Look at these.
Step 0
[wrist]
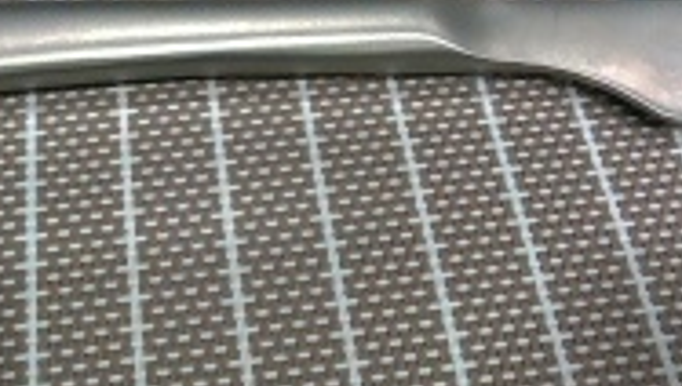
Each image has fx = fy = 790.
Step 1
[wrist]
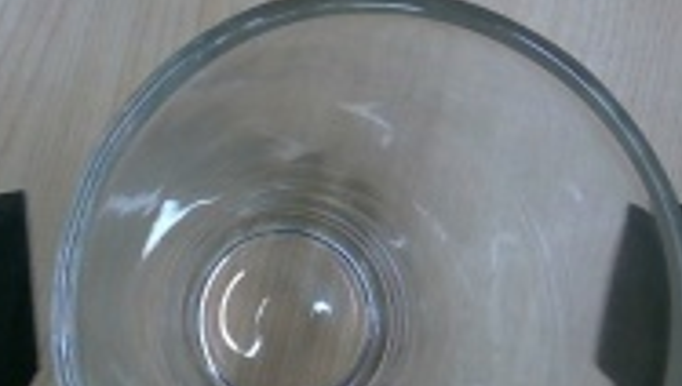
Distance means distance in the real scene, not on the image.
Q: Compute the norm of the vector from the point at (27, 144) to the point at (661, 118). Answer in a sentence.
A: I'd say 155mm.
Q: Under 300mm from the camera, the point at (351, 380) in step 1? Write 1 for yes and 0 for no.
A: 1
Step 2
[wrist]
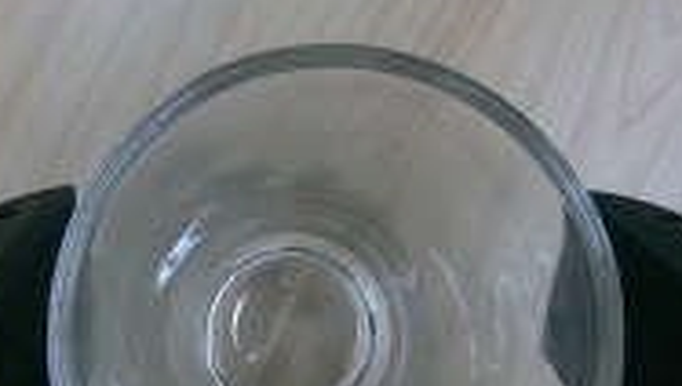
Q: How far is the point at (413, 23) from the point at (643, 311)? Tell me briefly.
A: Around 154mm, point to point.
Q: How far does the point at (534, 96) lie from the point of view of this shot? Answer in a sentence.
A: The point at (534, 96) sits about 231mm away.
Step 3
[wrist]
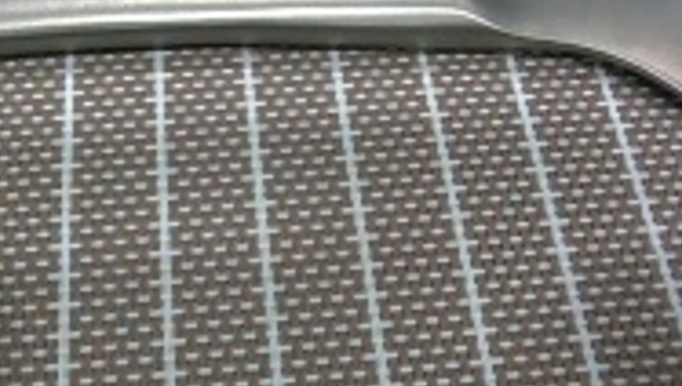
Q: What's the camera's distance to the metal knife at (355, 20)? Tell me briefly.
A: 114mm from the camera.
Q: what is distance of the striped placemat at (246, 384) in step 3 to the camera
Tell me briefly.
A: Roughly 93mm.
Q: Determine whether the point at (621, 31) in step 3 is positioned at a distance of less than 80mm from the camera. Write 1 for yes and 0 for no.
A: 0
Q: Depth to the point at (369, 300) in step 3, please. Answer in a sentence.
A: I'd estimate 100mm.
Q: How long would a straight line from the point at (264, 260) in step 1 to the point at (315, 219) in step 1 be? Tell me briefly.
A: Close to 15mm.
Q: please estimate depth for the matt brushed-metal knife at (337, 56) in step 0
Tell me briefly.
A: Roughly 112mm.
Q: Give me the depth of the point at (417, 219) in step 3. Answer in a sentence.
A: It's 106mm away.
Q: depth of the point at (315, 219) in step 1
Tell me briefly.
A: About 178mm.
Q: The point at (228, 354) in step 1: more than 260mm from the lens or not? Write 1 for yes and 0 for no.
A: 0
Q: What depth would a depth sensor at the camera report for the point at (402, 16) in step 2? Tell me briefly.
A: 233mm, roughly.
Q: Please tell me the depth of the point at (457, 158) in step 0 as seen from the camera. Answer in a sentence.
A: The camera is 111mm from the point at (457, 158) in step 0.
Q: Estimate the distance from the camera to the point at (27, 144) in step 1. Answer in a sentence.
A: Its depth is about 179mm.
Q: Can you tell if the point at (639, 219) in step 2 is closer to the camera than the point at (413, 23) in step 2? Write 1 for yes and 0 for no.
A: 1
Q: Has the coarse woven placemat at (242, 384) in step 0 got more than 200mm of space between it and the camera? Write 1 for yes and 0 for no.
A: 0
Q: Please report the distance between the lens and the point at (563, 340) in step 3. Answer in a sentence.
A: I'd estimate 101mm.
